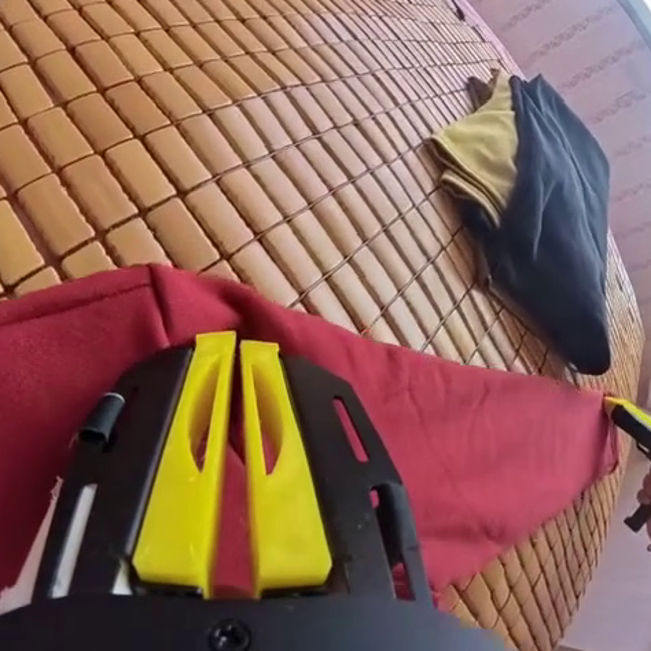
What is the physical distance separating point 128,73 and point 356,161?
0.570 feet

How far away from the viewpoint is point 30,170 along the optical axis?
14.5cm

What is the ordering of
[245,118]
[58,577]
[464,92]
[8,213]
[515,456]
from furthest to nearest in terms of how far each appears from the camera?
[464,92], [515,456], [245,118], [8,213], [58,577]

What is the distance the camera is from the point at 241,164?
0.22 m

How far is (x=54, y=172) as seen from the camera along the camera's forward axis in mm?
153

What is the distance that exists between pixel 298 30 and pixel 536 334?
37.6cm

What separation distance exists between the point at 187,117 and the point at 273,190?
0.232 feet

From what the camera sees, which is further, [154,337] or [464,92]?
[464,92]

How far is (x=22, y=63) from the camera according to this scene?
0.491ft

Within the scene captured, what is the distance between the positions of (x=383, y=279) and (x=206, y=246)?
127 mm

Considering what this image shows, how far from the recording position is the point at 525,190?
0.34m

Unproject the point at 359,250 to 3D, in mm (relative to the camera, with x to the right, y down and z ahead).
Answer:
(24, -50, 262)

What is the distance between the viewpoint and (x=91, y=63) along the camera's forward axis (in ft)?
0.58

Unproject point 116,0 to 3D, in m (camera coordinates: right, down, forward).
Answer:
(-0.137, -0.242, 0.196)

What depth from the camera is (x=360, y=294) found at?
9.94 inches

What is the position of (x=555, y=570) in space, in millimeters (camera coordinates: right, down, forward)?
(280, 272, 361)

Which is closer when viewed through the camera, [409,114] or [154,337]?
[154,337]

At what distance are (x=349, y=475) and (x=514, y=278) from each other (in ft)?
1.07

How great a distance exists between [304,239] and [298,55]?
18.6 cm

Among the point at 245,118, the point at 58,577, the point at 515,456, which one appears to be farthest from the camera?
the point at 515,456

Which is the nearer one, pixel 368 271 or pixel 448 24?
pixel 368 271

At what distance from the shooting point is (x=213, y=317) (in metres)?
0.18

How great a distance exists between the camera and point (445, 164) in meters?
0.35
